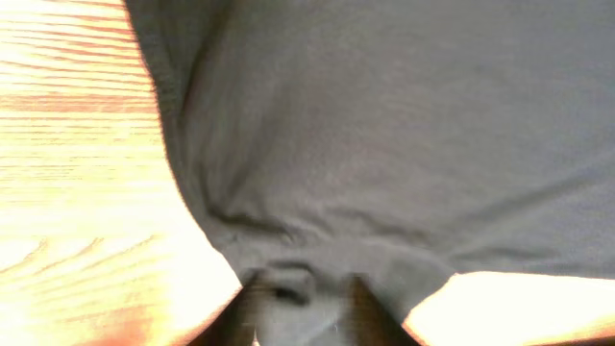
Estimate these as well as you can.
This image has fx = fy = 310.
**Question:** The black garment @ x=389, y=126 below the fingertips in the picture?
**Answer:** no

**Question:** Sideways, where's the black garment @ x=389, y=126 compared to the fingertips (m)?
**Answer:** right: 0.048

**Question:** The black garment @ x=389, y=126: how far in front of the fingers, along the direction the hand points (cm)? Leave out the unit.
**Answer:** 10.6

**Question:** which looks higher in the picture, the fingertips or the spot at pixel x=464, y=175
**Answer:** the spot at pixel x=464, y=175

